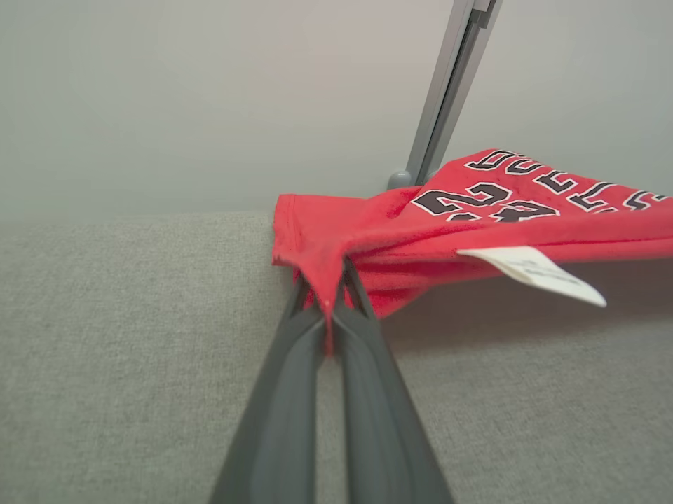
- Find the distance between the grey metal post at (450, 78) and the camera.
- It's about 50.1 centimeters away.
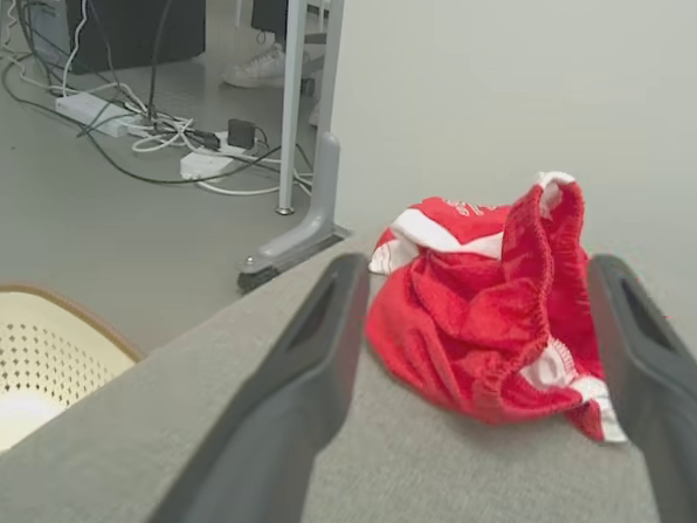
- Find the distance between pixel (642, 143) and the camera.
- It's about 69.2 centimeters away.
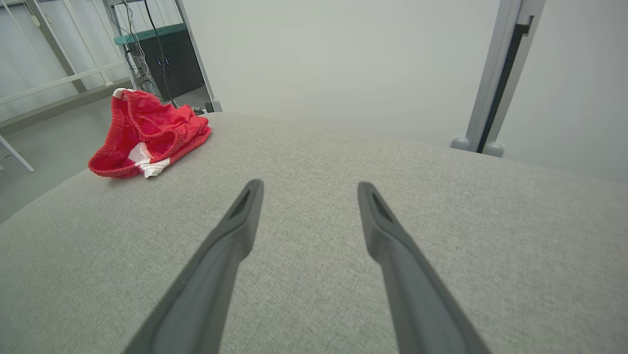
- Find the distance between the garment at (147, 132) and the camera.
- It's about 37.1 centimeters away.
